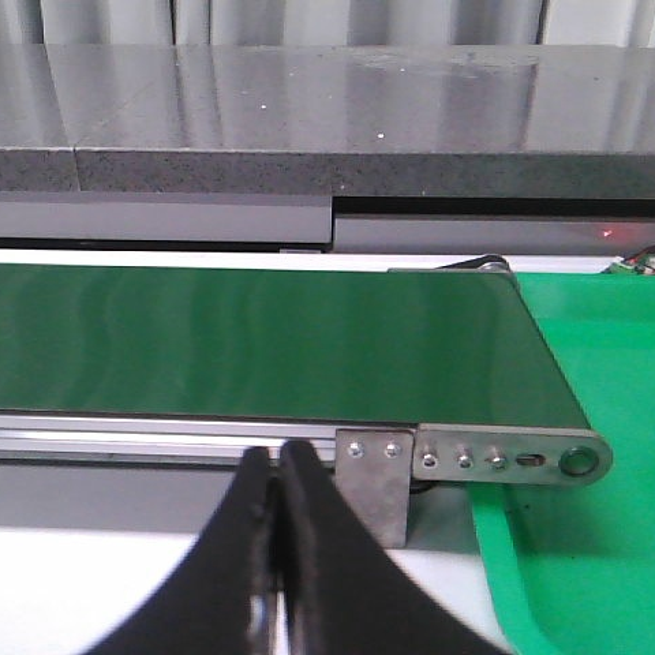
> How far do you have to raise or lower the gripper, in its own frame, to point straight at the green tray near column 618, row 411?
Down by 128mm
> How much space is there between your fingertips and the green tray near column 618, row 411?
About 357mm
